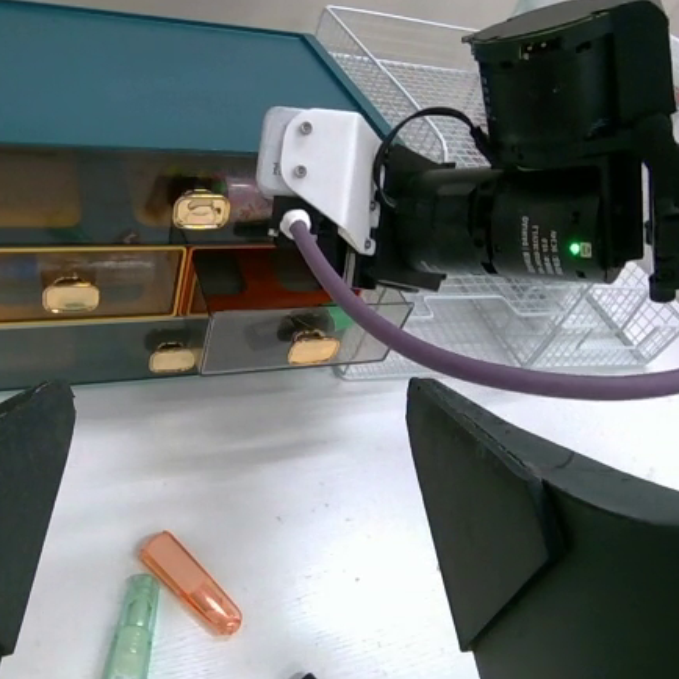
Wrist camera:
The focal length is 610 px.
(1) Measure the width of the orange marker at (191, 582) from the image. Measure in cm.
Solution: about 2.4 cm
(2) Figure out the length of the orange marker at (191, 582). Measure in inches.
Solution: about 3.5 in
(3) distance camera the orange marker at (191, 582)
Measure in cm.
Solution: about 41.4 cm
